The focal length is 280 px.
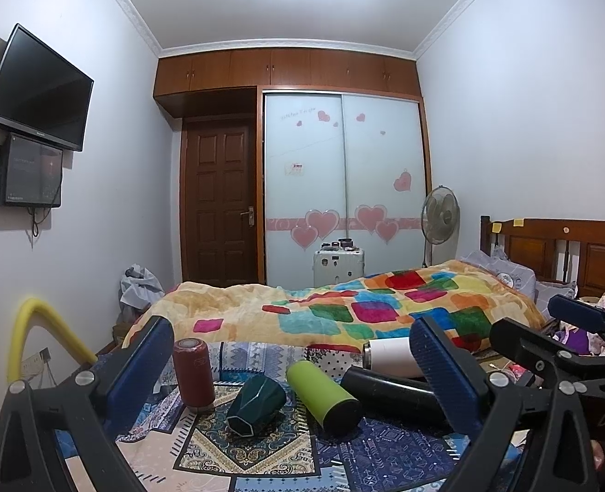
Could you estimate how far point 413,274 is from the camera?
1297 mm

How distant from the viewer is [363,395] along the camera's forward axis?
0.393 metres

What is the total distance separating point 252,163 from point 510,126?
2.399 meters

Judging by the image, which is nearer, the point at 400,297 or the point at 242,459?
the point at 242,459

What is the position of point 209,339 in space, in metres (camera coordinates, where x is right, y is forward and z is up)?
(-0.253, 0.720, -0.258)

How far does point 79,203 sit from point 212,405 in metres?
1.486

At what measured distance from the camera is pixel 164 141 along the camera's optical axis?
2.522 metres

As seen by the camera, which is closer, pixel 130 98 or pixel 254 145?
pixel 130 98

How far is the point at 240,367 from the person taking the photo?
2.147ft

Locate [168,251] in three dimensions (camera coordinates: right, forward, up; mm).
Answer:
(-1385, 2713, -62)

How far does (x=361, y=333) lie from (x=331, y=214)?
5.334ft

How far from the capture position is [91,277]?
4.430ft

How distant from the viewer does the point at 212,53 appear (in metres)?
2.112

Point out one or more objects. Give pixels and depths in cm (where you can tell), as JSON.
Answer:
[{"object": "white bottle", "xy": [391, 357], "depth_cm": 46.6}, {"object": "red bottle", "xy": [194, 375], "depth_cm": 37.8}, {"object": "black flask", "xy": [388, 394], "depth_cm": 37.1}, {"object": "dark green faceted cup", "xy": [255, 411], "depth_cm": 34.3}, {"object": "yellow foam tube", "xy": [35, 306]}, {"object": "lime green tumbler", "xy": [323, 400], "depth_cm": 36.1}]

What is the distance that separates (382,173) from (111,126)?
2.189 metres

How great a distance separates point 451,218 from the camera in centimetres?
189.9

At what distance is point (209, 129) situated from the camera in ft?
9.150

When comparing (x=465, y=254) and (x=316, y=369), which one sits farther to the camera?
(x=465, y=254)
